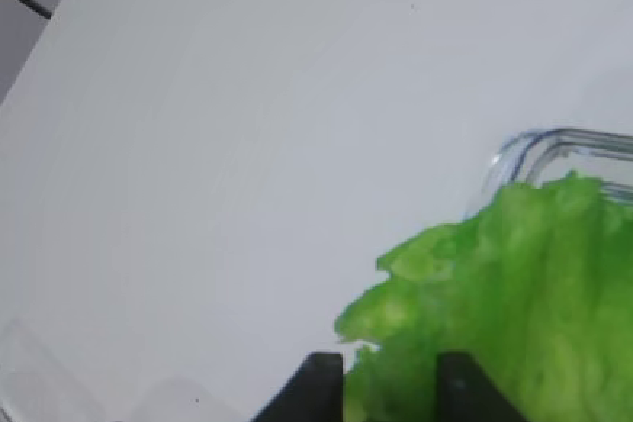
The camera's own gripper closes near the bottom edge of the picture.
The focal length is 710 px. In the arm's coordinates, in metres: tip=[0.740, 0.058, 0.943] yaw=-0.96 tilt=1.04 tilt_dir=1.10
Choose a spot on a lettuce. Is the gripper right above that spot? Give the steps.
Lettuce: at (619, 370)
Spot straight below the gripper: (387, 404)
Offset right in the image ≈ 0.025 m
Offset up in the image ≈ 0.014 m
Image right, in the arm's axes = (cos(yaw), sin(yaw)) = (cos(-0.96), sin(-0.96)) = (0.574, -0.819)
Image up, in the arm's axes = (-sin(yaw), cos(yaw)) = (0.819, 0.574)
Move = offset right × image right + offset up × image up = 0.025 × (0.574, -0.819) + 0.014 × (0.819, 0.574) = (0.026, -0.012) m
Target = tip + move = (0.740, 0.058) + (0.026, -0.012) = (0.766, 0.046) m
Length of the move = √(0.026² + (-0.012)²) = 0.029 m
Lined up (within 0.02 m)? 0.029 ≥ 0.02, so no
